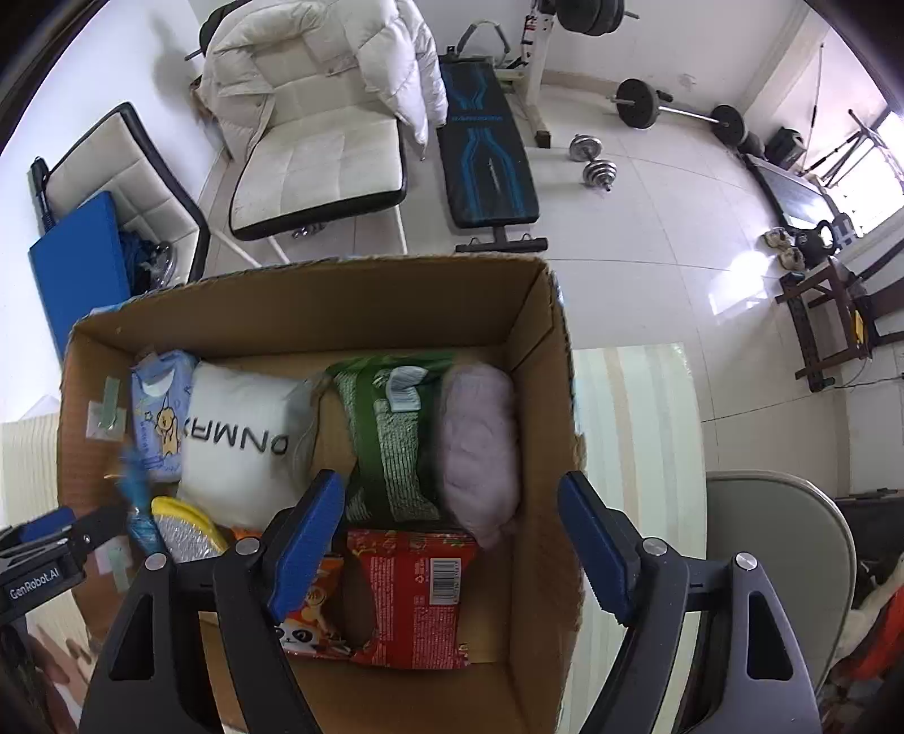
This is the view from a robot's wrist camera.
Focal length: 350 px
How wide should I open the fingers to get around the lilac cloth roll? Answer in mm.
45 mm
Of the weight bench and the lilac cloth roll, which is a longer way from the camera?
the weight bench
Between the blue tissue pack at pixel <157, 413> and the white pillow, which is nearer the lens?
the white pillow
the open cardboard box or the green pack at pixel <396, 441> nearer to camera
the open cardboard box
Estimate how far the white pillow at pixel <240, 446> lies from the silver-yellow scrubber at pixel <187, 534> in the physical scene. Answer in mm.
78 mm
